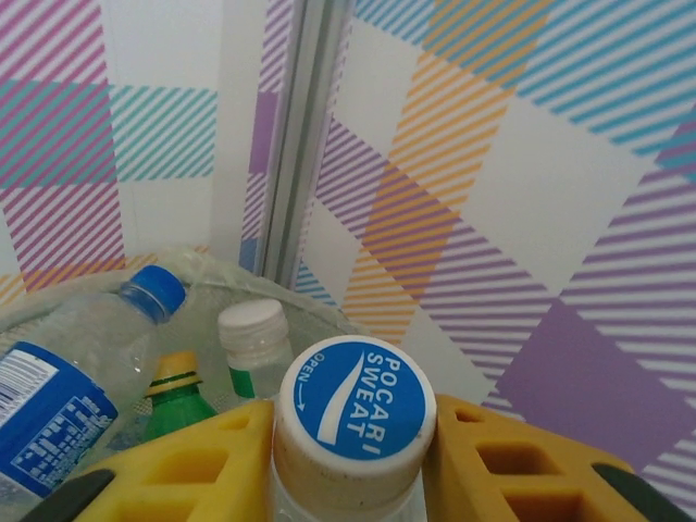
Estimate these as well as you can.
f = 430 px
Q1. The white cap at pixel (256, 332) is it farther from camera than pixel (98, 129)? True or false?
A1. False

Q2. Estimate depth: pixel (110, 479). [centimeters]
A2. Approx. 6.0 centimeters

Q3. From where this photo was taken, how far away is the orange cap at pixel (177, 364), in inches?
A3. Approx. 9.5 inches

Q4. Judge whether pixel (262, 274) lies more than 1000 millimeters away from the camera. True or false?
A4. False

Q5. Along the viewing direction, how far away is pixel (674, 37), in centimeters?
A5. Approx. 18.7 centimeters

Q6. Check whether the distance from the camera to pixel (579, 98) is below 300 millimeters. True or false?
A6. True

